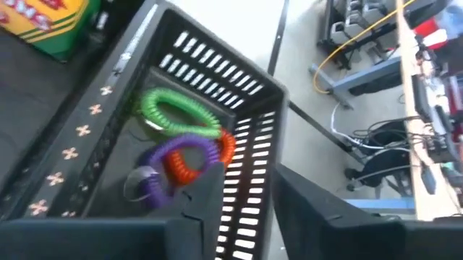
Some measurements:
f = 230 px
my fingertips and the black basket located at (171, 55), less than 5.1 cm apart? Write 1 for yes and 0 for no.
0

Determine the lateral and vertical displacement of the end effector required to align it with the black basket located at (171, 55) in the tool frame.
left 5.3 cm / up 4.8 cm

